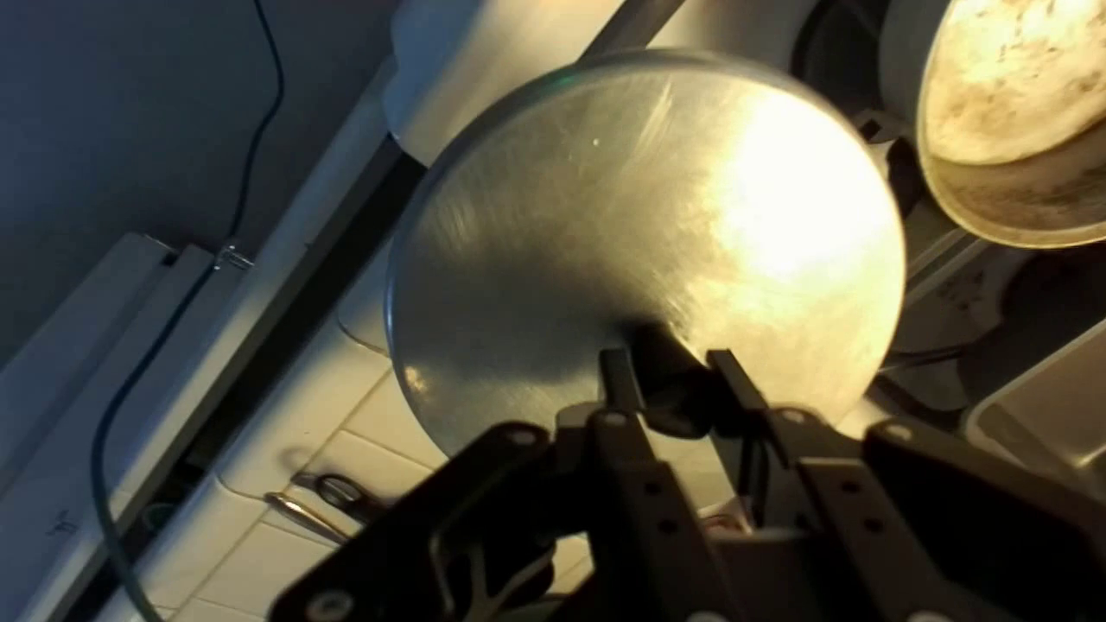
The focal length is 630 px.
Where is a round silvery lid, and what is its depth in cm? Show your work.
Pixel: (658, 193)
Edges: (389, 266), (899, 223)
Size in pixels = √((899 - 389)² + (266 - 223)²) = 512 px
Actual size ≈ 14.1 cm
Depth = focal length × actual size / size in pixels = 630 × 14.1 / 512 = 17.3 cm
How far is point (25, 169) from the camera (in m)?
1.199
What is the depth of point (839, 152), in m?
0.164
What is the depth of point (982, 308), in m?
0.429
